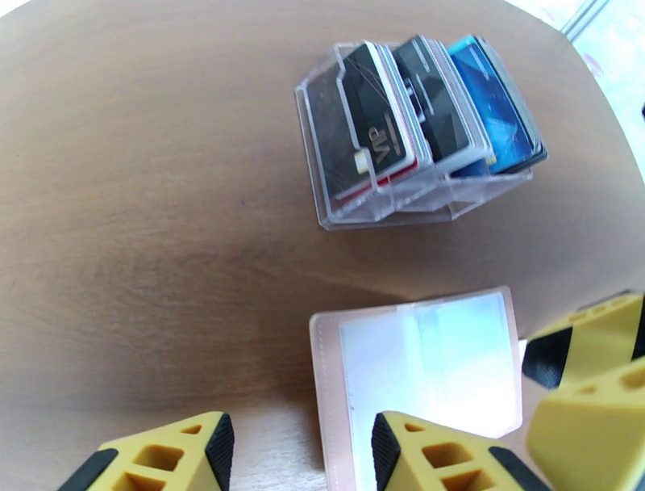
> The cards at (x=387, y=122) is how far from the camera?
15.8 cm
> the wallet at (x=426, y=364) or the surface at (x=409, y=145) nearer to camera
The surface at (x=409, y=145)
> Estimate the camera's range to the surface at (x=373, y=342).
18.0 cm
